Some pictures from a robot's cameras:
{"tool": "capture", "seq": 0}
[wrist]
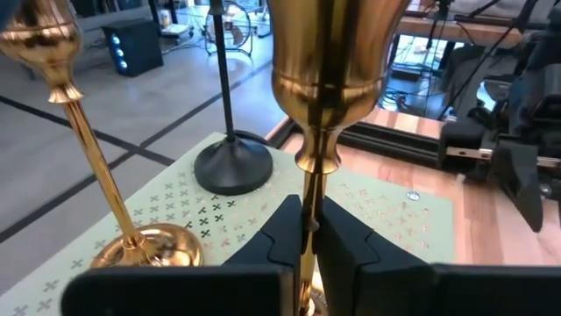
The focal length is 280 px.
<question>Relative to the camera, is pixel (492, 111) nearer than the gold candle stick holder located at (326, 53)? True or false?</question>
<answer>false</answer>
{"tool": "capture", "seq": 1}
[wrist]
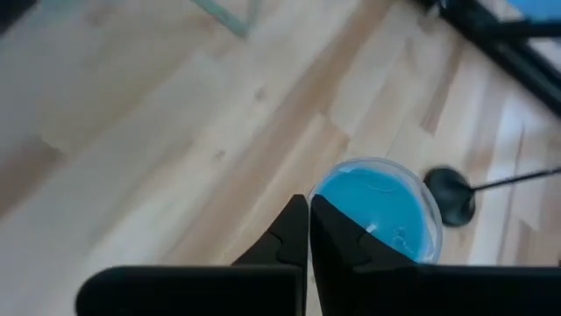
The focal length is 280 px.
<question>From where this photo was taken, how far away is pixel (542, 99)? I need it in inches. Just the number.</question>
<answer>18.0</answer>
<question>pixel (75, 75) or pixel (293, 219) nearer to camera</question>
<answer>pixel (293, 219)</answer>
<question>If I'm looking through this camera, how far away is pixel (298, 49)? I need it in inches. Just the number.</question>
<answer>12.6</answer>
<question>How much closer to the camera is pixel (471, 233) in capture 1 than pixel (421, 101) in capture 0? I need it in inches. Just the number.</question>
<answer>87.7</answer>
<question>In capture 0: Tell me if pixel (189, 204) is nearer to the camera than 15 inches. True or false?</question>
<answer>true</answer>
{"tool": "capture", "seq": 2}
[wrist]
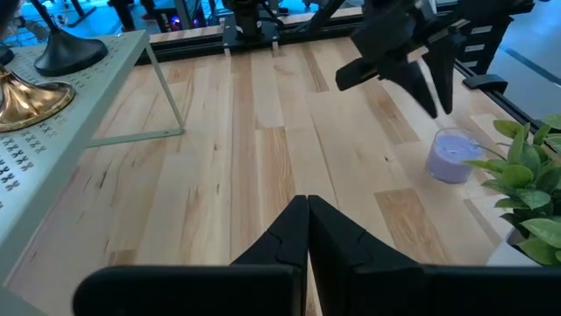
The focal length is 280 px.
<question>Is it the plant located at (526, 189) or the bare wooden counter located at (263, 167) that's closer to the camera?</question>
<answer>plant</answer>
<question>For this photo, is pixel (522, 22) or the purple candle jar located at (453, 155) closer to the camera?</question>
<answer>purple candle jar located at (453, 155)</answer>
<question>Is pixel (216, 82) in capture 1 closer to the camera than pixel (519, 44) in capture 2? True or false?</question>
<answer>true</answer>
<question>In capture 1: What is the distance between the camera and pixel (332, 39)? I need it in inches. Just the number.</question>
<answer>13.5</answer>
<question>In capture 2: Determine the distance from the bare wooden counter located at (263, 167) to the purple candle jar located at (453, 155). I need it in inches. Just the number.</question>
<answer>8.8</answer>
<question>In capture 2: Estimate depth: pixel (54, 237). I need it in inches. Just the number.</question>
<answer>12.7</answer>
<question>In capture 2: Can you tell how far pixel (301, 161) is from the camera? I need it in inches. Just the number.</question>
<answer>14.8</answer>
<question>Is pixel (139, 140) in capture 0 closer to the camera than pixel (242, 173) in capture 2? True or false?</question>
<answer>false</answer>
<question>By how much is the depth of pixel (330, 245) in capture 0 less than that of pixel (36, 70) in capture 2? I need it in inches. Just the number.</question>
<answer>8.3</answer>
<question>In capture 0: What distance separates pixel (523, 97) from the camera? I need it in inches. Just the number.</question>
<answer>10.3</answer>
